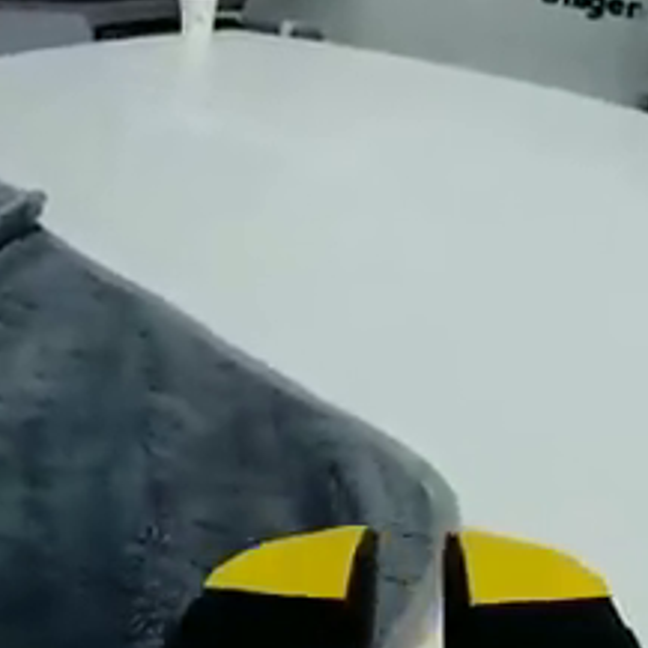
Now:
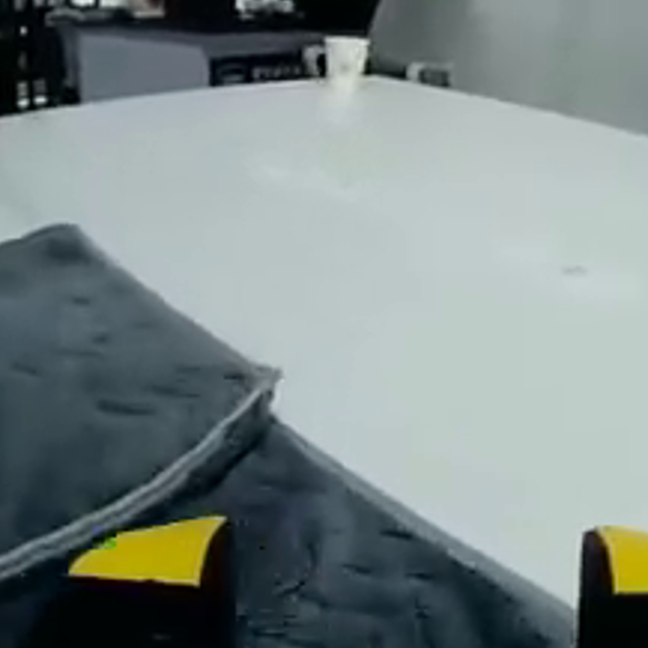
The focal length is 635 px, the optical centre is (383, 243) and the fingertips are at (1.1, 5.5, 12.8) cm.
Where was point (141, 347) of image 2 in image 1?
out of view
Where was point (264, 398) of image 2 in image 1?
[26, 207]
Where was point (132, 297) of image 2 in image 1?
out of view
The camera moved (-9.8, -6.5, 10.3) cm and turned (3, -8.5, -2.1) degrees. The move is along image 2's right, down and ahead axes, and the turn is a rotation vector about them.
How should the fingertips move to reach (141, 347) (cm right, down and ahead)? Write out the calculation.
Match in image 1: out of view, so can't triangulate
Depth ≈ 25.8 cm
Right of the camera ≈ -10.5 cm
Down from the camera ≈ 4.5 cm
Offset = (right, down, depth) − fingertips = (-10.5, 4.5, 25.8) − (1.1, 5.5, 12.8) = (-11.6, -1.0, 13.0) cm
Between the fingers? no
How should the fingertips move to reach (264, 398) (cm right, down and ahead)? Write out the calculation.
Match in image 1: (26, 207)
Lens distortion: too large to triangulate
Depth ≈ 21.8 cm
Right of the camera ≈ -4.2 cm
Down from the camera ≈ 5.5 cm
Offset = (right, down, depth) − fingertips = (-4.2, 5.5, 21.8) − (1.1, 5.5, 12.8) = (-5.3, 0.0, 9.0) cm
Between the fingers? no
